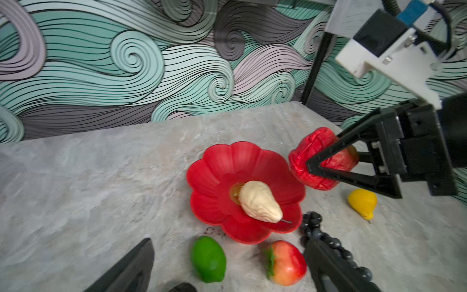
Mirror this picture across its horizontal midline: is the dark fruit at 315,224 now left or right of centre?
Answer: right
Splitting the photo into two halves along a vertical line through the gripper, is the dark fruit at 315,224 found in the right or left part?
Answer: right
